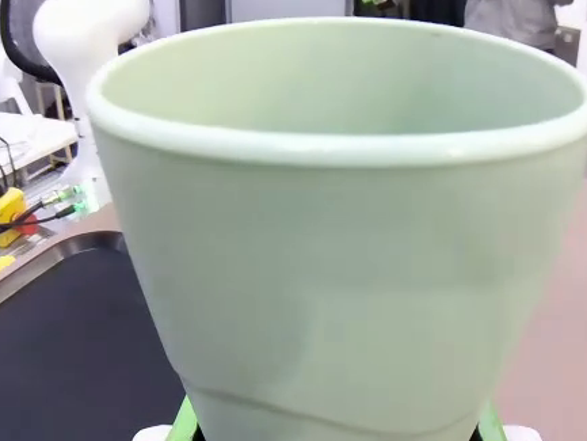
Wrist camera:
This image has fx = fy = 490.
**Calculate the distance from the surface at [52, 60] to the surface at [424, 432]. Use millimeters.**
707 mm.

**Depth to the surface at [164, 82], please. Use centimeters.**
9.3 cm.

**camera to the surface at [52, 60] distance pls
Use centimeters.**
62.0 cm.

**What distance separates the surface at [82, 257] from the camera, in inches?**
17.9 in.

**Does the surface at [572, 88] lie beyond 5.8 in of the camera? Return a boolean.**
False

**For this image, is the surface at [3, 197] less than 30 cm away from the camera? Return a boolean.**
False

